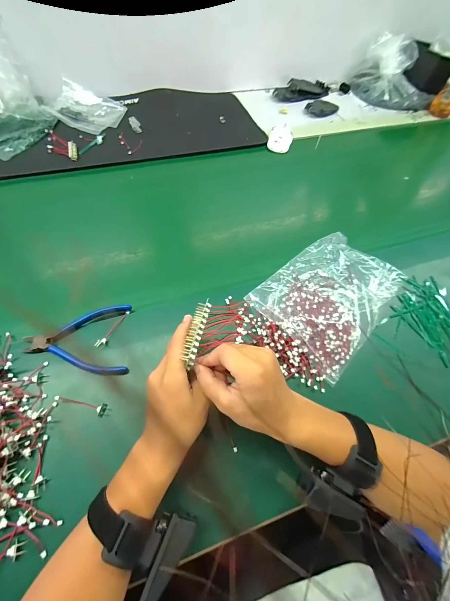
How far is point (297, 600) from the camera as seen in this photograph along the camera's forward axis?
38.2 cm

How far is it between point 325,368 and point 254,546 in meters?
0.315

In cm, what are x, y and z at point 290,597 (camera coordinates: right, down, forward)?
(9.5, 43.1, 38.6)

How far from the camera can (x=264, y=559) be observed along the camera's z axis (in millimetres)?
413

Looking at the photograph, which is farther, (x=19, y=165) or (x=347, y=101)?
(x=347, y=101)

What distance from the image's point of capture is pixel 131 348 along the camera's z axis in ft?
1.230

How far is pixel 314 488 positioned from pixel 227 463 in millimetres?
100

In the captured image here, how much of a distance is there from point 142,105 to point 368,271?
72.8 centimetres

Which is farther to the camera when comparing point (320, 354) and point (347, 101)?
point (347, 101)

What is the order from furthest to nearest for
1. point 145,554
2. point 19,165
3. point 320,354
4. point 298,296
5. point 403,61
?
1. point 403,61
2. point 19,165
3. point 298,296
4. point 320,354
5. point 145,554

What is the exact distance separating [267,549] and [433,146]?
1.206 meters

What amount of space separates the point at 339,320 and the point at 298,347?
0.268ft

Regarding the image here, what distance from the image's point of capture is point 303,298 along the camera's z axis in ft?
1.374

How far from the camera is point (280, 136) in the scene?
26.60 inches

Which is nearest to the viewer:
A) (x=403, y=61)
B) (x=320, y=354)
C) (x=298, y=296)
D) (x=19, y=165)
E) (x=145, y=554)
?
(x=145, y=554)

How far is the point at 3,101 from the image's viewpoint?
579 millimetres

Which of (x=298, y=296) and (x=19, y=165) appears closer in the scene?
(x=298, y=296)

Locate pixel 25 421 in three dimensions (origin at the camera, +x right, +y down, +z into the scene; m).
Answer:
(-0.238, 0.145, 0.316)

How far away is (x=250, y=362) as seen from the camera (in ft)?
0.836

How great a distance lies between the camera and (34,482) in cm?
29.2

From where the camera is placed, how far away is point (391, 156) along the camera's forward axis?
3.167 feet

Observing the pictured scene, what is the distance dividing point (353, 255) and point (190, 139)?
488 millimetres

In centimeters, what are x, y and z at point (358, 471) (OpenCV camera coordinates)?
(13.4, 17.2, 26.7)
